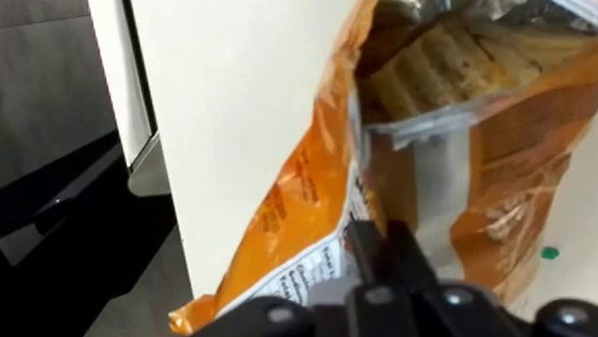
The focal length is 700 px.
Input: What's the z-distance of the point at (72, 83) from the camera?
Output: Approx. 1322 mm
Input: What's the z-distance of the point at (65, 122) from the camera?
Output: Approx. 1349 mm
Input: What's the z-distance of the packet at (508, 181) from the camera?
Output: Approx. 183 mm
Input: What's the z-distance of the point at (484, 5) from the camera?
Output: Approx. 187 mm
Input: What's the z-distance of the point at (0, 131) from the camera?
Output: Approx. 1369 mm
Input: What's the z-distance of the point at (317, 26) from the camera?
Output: Approx. 309 mm
